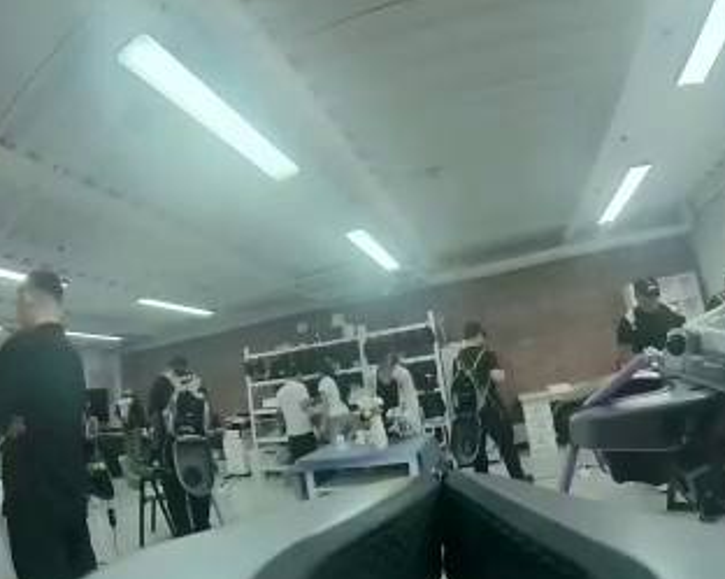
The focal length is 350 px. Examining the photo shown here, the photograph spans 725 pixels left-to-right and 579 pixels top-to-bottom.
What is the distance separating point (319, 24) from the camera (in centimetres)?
161.1

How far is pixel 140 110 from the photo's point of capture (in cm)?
198.0

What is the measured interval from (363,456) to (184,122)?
2422mm

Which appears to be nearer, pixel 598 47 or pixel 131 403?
pixel 598 47

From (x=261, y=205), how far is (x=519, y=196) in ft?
8.661

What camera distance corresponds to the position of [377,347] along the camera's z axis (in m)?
4.718

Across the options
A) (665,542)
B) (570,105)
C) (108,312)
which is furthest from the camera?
(108,312)

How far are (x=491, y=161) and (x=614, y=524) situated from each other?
325.4 cm

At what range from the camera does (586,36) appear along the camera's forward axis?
1.569 m

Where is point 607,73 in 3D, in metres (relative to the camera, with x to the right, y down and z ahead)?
(1.594, -1.521, 1.816)

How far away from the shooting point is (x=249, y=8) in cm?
147.8

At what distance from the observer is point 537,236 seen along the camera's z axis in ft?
14.681

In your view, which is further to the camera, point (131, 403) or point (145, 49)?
point (131, 403)

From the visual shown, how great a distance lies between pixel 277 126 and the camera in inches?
90.06

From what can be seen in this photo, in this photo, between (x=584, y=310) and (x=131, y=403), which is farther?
(x=131, y=403)

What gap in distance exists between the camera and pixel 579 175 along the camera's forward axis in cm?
307.7

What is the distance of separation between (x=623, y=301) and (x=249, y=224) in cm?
470.8

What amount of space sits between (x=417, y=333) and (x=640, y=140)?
3.399m

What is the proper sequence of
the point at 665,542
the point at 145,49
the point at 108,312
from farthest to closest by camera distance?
the point at 108,312
the point at 145,49
the point at 665,542

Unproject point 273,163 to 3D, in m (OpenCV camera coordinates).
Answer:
(-0.556, -0.762, 2.106)

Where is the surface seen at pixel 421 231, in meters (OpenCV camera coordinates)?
(0.704, -0.712, 4.175)

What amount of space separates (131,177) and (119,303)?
3527 mm

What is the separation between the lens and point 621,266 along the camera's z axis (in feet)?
12.977
